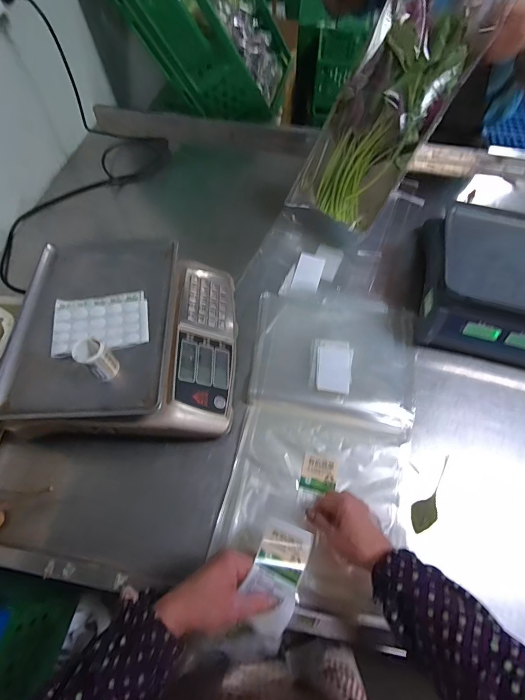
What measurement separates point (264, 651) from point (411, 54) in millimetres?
877

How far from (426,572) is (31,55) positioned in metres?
1.155

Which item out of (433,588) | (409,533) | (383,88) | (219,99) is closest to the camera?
(433,588)

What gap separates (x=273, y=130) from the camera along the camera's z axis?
1024 mm

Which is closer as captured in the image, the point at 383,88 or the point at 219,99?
the point at 383,88

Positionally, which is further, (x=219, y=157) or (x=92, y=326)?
(x=219, y=157)

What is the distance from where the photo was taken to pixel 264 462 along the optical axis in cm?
55.6

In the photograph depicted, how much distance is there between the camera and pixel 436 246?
0.672 m

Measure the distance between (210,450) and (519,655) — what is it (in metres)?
0.426

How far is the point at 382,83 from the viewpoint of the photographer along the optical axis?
1.943 ft

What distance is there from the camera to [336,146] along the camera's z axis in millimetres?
694

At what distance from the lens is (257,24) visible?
108.6cm

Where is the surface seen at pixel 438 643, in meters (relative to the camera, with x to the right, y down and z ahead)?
(0.172, 0.286, 0.342)

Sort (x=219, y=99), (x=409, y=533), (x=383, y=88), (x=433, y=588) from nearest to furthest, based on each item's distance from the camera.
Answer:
(x=433, y=588), (x=409, y=533), (x=383, y=88), (x=219, y=99)

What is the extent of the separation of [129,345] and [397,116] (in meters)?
0.598

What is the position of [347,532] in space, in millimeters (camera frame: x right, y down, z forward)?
(106, 228, 440)

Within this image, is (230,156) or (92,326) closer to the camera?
(92,326)

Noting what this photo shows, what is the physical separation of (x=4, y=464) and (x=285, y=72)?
4.429 feet

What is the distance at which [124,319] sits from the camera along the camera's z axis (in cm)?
56.7

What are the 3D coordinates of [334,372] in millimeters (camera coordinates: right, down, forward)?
(129, 41, 631)

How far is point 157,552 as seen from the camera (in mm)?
507

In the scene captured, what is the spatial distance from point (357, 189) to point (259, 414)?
50.0cm

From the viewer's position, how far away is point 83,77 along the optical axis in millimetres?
954
